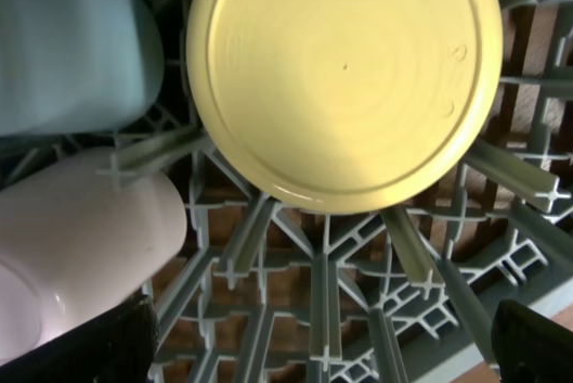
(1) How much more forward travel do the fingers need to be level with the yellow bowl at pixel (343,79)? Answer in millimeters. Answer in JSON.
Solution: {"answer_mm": 40}
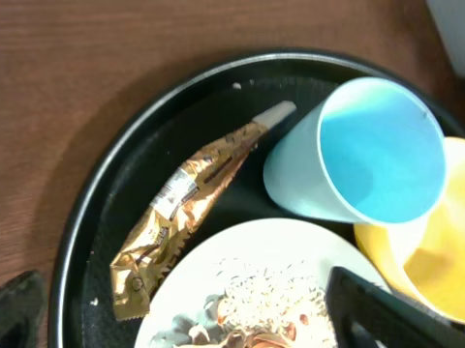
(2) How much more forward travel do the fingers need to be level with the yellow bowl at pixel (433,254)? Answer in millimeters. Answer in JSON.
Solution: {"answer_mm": 120}
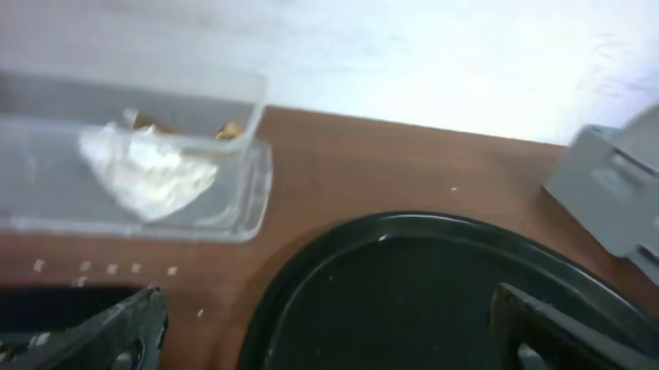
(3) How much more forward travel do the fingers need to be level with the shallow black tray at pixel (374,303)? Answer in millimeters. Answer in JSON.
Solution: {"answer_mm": 137}
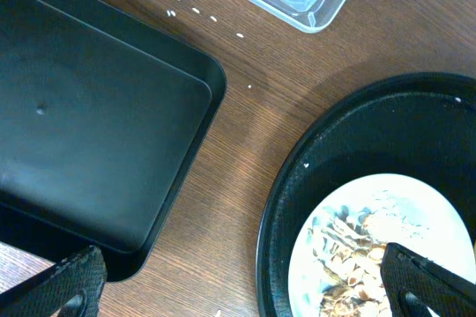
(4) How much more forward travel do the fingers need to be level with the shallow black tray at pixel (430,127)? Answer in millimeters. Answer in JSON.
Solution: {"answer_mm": 209}
